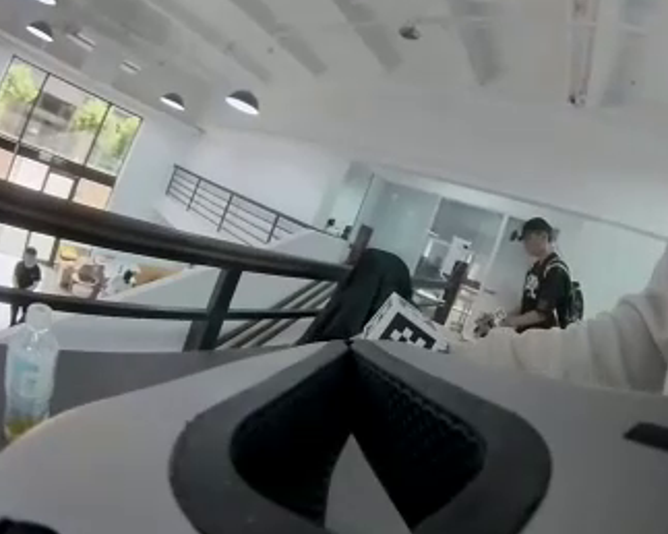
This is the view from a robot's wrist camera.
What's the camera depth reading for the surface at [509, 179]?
3.38 meters.
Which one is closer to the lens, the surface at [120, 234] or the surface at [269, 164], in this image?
The surface at [120, 234] is nearer.
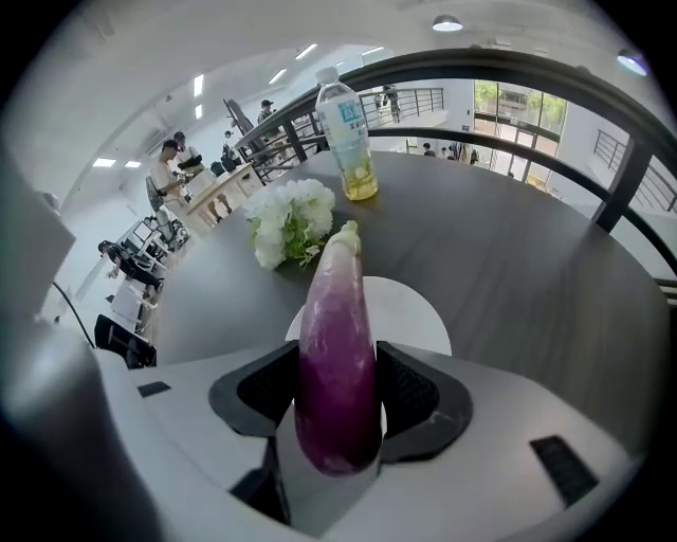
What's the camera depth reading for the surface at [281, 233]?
0.22 meters.
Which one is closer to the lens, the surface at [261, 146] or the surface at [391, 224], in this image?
The surface at [391, 224] is nearer.
